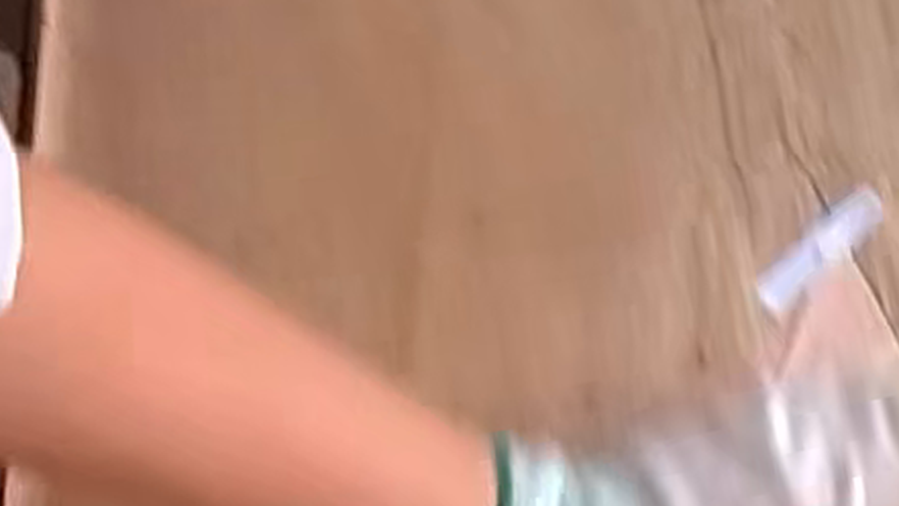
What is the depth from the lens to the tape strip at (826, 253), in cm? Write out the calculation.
Edges: (759, 304), (881, 197)
Physical size across the view ≈ 6.4 cm
Size in pixels = √((881 - 759)² + (304 - 197)²) = 162 px
Focal length ≈ 1280 px
Depth = focal length × physical size / size in pixels = 1280 × 6.4 / 162 = 50.6 cm
